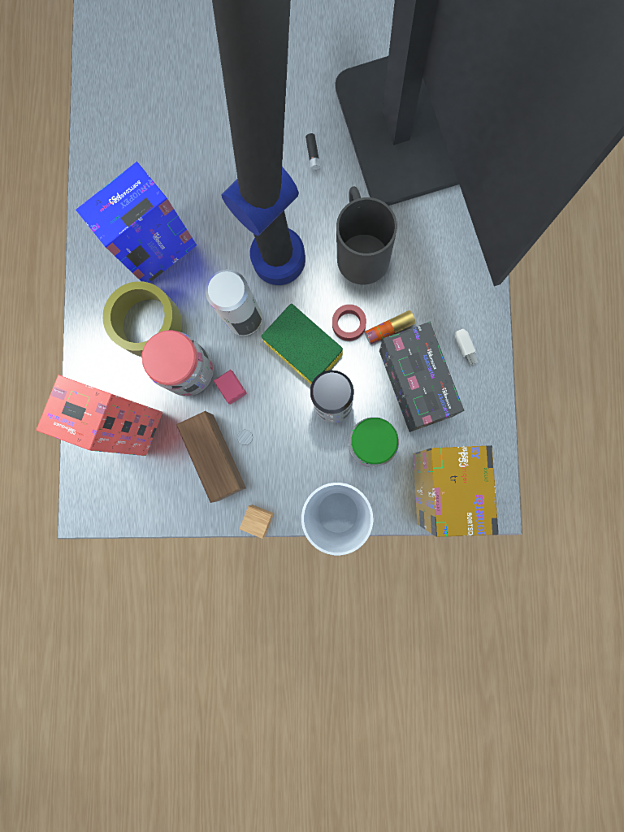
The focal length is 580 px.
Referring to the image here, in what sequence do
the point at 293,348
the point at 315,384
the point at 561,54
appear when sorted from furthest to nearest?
the point at 293,348
the point at 315,384
the point at 561,54

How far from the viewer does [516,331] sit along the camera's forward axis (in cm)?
151.1

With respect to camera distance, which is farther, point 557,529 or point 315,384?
point 557,529

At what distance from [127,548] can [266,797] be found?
0.703 meters

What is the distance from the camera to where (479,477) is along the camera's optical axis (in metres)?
0.639

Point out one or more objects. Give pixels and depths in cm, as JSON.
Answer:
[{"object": "can", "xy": [234, 301], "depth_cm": 70.6}, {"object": "battery", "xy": [313, 151], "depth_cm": 84.6}]

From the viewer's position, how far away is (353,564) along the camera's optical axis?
1473 mm

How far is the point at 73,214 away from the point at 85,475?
39.1cm

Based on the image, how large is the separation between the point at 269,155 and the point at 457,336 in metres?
0.410

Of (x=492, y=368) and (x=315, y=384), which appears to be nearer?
(x=315, y=384)

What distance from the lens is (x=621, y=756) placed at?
4.576 feet

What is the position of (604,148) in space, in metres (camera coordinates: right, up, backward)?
(0.200, 0.182, -0.395)

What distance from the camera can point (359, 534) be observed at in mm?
729

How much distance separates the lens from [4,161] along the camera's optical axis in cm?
163.5

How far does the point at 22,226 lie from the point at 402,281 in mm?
1262

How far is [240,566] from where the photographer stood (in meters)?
1.487

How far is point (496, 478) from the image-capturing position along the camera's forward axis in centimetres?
80.0

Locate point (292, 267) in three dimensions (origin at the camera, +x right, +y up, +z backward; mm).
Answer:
(-27, 207, -809)
